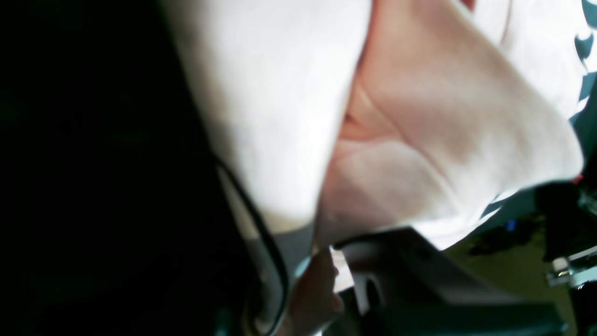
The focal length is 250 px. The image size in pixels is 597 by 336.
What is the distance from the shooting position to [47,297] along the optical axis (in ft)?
0.347
